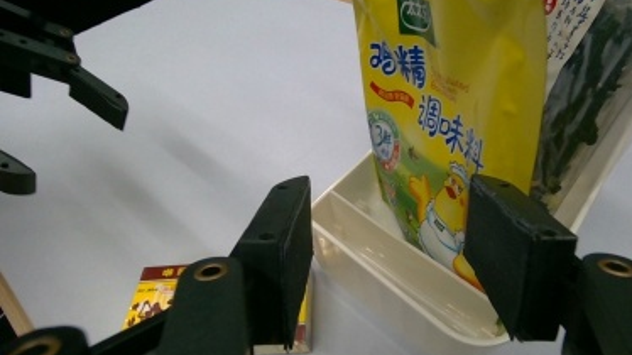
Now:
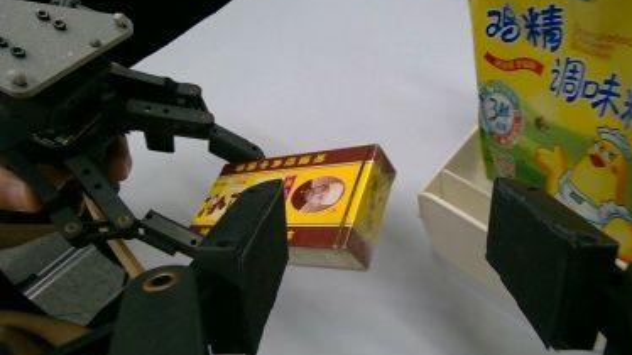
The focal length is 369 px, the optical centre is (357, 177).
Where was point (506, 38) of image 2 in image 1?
[385, 70]
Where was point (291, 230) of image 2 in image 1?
hidden
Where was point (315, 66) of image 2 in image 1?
[235, 75]
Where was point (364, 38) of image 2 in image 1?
[288, 52]
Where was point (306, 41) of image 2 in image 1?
[231, 48]
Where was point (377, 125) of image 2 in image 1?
[288, 140]
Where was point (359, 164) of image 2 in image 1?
moved
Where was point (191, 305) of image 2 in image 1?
on the gripper
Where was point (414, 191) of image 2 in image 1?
hidden
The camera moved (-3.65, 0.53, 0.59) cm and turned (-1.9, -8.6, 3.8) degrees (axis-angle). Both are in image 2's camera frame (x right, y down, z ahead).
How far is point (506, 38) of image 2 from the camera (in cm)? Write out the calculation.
Same point in image 1: (385, 70)
Lens distortion: small
With the camera's turn undone = (385, 70) rotated by (1.9, 8.6, -3.8) degrees = (434, 51)
Disparity in x = 434 - 506 = -72 px
Pixels from centre = 434 - 357 = 77 px
Depth = (focal length · move right - pixels from centre · move ahead) / disparity = (369 · (-3.65) - 77 · 0.59) / (-72) = (-1346.85 - 45.43) / (-72) = -1392.28 / (-72) = 19.3 cm
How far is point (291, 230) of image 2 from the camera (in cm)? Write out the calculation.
Same point in image 1: hidden, so can't triangulate
Depth ≈ 18.3 cm
